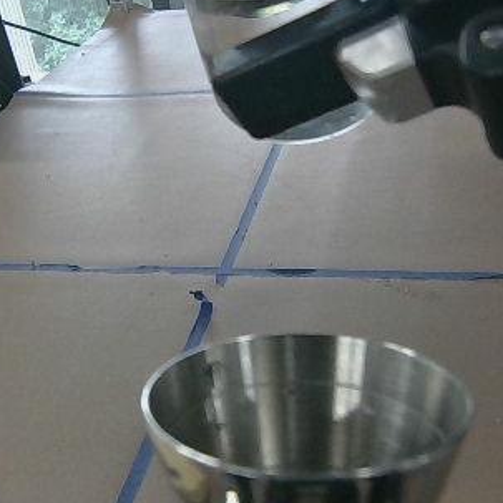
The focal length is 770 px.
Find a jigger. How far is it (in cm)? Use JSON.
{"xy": [306, 480], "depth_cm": 15.9}
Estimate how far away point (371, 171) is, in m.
0.748
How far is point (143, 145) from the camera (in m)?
0.877
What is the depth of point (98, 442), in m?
0.488
